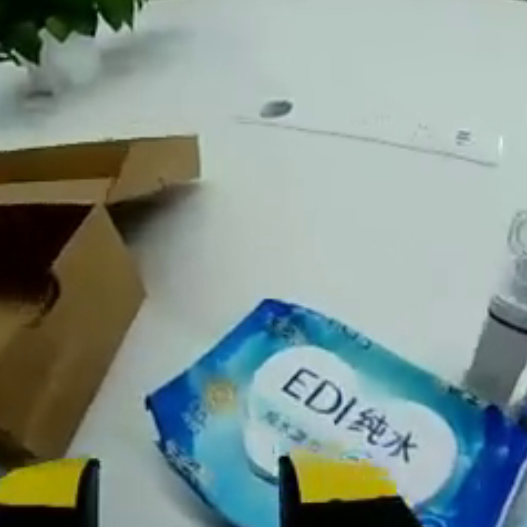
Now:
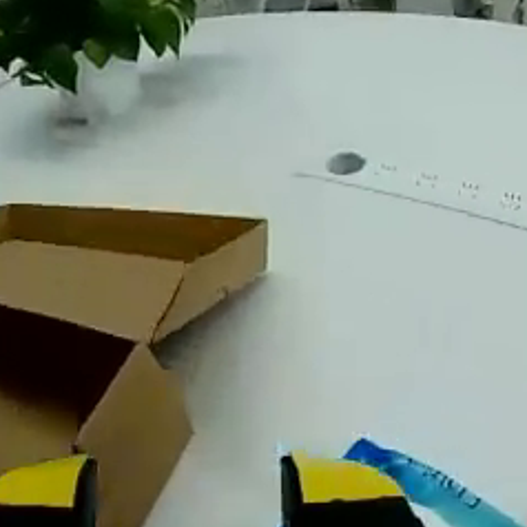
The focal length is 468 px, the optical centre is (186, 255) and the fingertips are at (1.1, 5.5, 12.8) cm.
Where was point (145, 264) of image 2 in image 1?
[99, 180]
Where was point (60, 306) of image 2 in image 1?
[32, 199]
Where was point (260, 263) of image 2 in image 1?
[194, 170]
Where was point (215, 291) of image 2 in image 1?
[156, 179]
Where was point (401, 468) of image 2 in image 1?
[301, 316]
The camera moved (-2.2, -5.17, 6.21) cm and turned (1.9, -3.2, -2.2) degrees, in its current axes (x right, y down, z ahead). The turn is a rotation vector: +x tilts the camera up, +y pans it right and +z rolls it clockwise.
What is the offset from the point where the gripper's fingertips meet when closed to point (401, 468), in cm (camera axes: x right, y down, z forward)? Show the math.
Same point in image 1: (301, 316)
Lens distortion: too large to triangulate
Depth ≈ 18.0 cm
Right of the camera ≈ 9.8 cm
Down from the camera ≈ 9.7 cm
From the fingertips = (right, down, depth) - fingertips = (9.8, 9.7, 18.0) - (1.1, 5.5, 12.8) = (8.7, 4.2, 5.2) cm
Is that point where the fingertips would close? no
